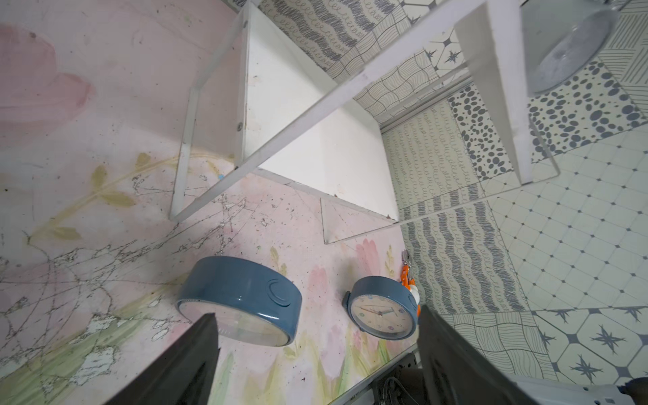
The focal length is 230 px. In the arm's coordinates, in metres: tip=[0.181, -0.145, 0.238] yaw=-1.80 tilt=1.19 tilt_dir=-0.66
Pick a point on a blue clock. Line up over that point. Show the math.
Blue clock: at (381, 305)
Where the gripper would land: (154, 335)
Error right in the picture ≈ 0.321 m
Error up in the picture ≈ 0.045 m
Picture right, in the arm's axes = (cos(yaw), sin(yaw)) = (cos(-1.80), sin(-1.80)) = (-0.227, -0.974)
Picture up, in the arm's axes = (-sin(yaw), cos(yaw)) = (0.974, -0.227)
Move = error right × picture right + error up × picture up = 0.321 × (-0.227, -0.974) + 0.045 × (0.974, -0.227) = (-0.029, -0.323) m
Target = tip + move = (0.181, -0.145) + (-0.029, -0.323) = (0.152, -0.468) m
Distance to move = √((-0.029)² + (-0.323)²) = 0.324 m
Lined up before moving (within 0.02 m)? 0.324 ≥ 0.02, so no
